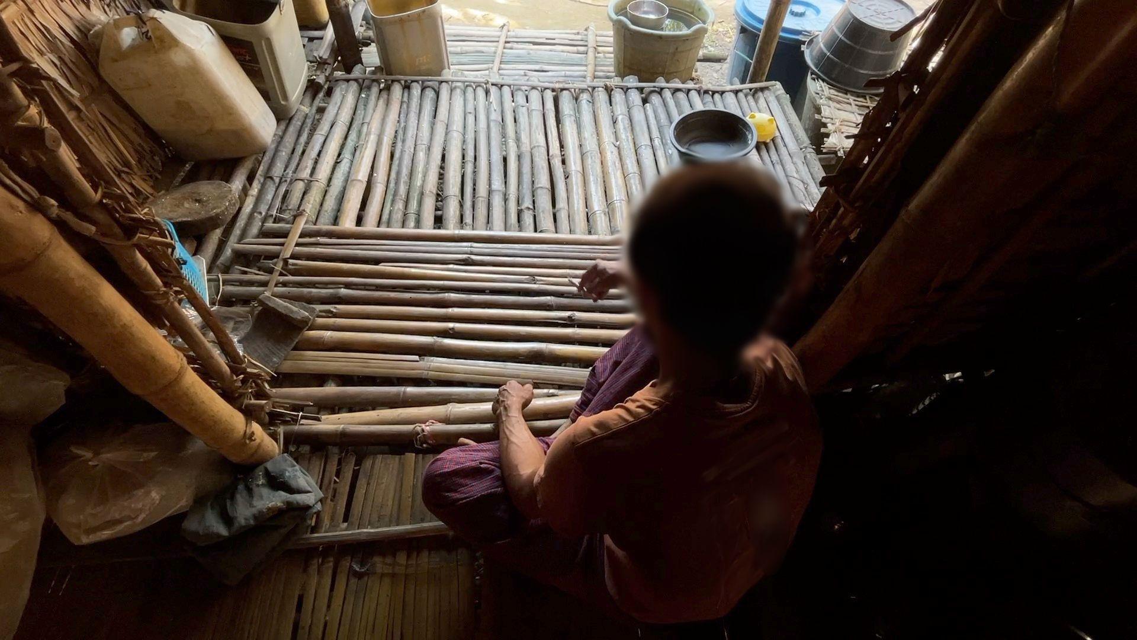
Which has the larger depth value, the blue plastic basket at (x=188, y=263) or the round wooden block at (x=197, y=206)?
round wooden block
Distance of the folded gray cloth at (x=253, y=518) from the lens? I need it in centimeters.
140.6
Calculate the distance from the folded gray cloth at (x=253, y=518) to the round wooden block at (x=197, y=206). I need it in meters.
1.124
